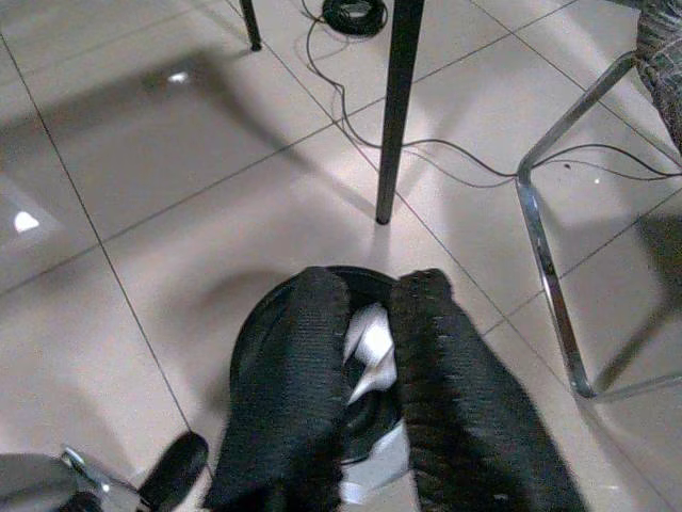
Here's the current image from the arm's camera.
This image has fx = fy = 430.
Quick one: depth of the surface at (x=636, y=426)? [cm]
About 65.5 centimeters
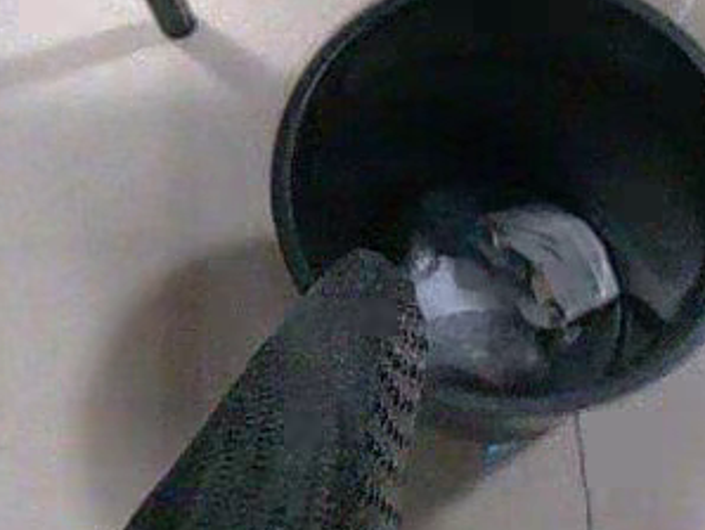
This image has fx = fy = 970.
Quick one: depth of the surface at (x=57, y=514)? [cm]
About 68.7 centimeters
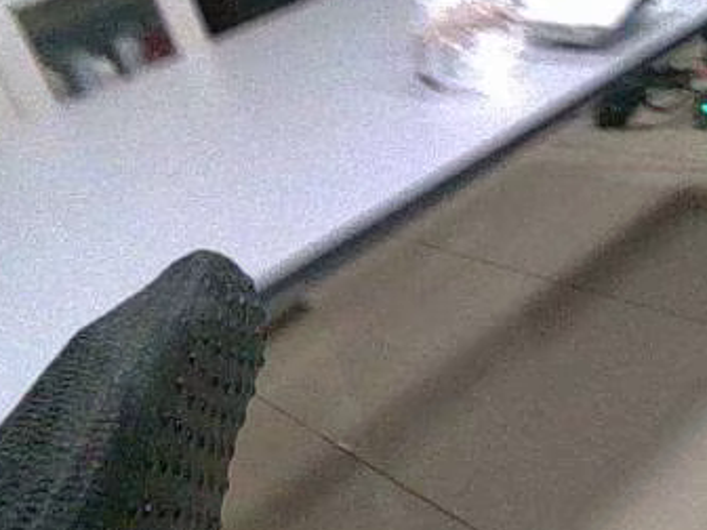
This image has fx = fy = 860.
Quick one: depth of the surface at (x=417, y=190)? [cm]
About 54.6 centimeters
